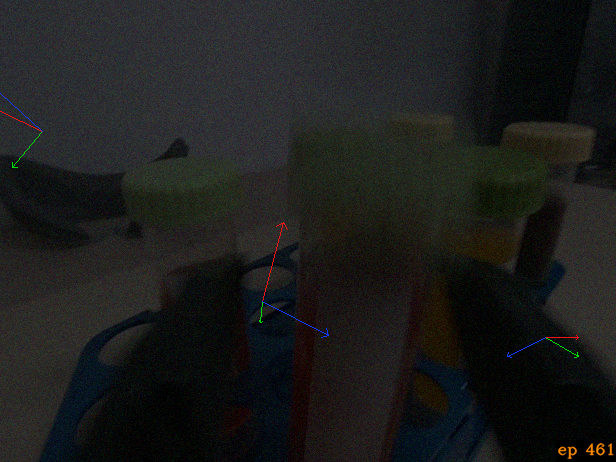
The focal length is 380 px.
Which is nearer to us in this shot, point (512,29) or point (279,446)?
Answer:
point (279,446)
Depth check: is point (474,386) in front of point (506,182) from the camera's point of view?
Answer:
yes
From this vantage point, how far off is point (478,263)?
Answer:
9.1 cm
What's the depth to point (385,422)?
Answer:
8.9 cm
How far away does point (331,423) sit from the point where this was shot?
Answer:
8.7 cm
